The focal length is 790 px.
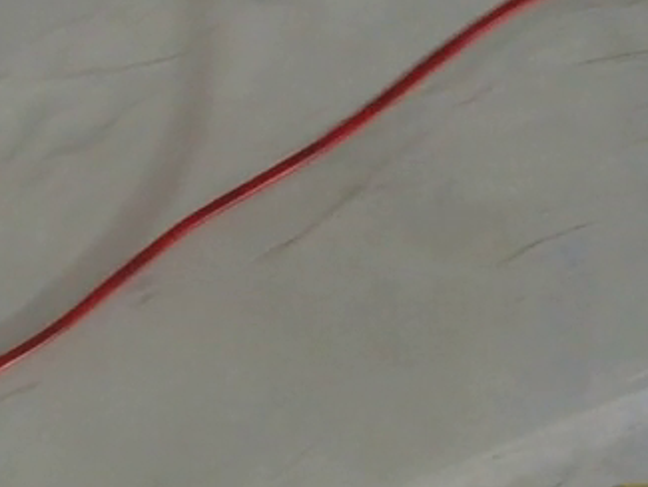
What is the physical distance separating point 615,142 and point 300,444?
0.313 feet

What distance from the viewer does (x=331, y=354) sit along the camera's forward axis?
182mm

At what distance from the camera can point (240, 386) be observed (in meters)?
0.18

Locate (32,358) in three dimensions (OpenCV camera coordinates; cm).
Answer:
(-7.1, 2.8, 18.4)

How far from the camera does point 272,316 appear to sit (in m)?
0.18

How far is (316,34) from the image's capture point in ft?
0.57

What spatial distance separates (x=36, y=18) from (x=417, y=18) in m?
0.09

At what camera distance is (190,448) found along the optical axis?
0.19 metres

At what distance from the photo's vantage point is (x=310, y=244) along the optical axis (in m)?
0.18

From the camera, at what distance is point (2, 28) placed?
0.576ft

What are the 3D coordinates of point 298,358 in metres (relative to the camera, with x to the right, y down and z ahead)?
(-0.006, 0.026, 0.183)

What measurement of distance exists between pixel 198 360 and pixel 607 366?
9.0 cm

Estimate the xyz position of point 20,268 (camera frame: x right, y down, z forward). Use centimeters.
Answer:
(-7.3, 0.6, 18.2)

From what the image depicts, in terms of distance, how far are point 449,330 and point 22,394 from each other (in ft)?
0.34

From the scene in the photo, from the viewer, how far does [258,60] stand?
17.5 cm

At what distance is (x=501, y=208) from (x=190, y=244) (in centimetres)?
6.9

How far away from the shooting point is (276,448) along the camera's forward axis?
0.607 ft

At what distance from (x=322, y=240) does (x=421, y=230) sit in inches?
0.86
